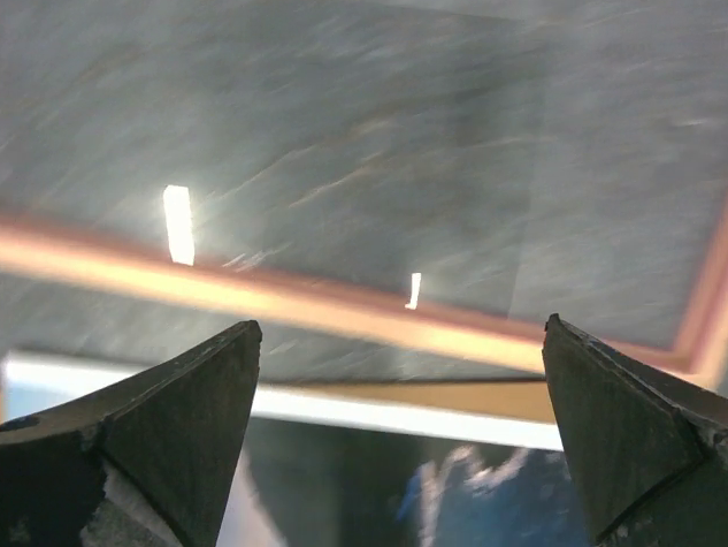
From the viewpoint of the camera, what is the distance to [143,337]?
28.9 cm

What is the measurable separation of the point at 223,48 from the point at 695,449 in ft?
0.835

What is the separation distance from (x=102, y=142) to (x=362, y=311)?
6.19 inches

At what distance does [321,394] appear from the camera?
0.958ft

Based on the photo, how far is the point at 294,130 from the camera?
0.258 meters

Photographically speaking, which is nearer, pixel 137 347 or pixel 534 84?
pixel 534 84

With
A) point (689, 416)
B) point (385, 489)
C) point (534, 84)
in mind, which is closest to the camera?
point (689, 416)

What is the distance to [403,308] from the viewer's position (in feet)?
0.889

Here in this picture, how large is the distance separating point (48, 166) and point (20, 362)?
0.111m

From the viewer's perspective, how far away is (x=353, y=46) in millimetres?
246

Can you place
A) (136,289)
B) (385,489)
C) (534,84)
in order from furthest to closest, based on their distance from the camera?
(385,489) → (136,289) → (534,84)

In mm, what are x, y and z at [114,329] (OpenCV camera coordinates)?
(-138, 31, 288)

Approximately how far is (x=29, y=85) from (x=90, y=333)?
0.426 feet

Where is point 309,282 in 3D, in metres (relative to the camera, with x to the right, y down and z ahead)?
(-0.029, 0.005, 0.275)

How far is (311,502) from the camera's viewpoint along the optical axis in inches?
12.14

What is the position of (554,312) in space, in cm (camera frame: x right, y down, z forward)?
(11.0, 2.2, 27.7)

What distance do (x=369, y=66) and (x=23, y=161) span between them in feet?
0.598

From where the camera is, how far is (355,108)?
254 mm

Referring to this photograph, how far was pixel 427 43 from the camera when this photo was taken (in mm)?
245

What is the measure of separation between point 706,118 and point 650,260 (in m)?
0.080

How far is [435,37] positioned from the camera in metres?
0.244

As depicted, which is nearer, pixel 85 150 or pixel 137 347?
pixel 85 150

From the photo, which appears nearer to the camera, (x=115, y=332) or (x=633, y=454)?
(x=633, y=454)
